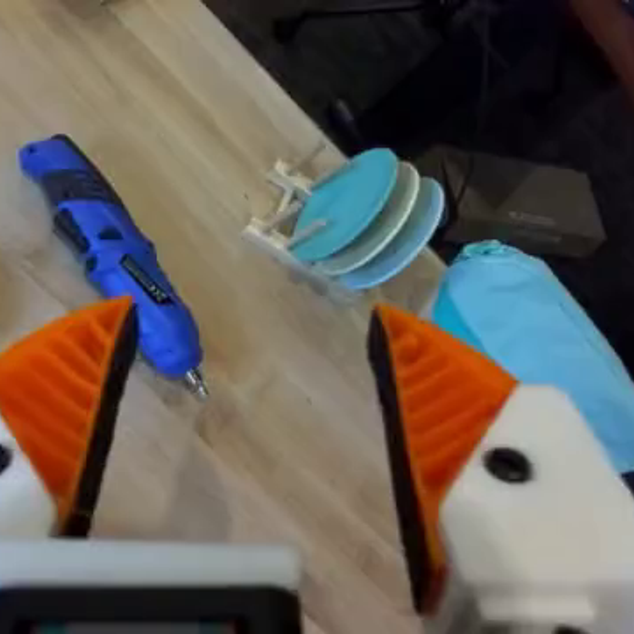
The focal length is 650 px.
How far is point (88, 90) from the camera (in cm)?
55.5
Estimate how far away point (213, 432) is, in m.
0.517
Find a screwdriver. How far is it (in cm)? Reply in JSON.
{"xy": [111, 261], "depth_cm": 47.5}
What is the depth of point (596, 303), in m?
2.270
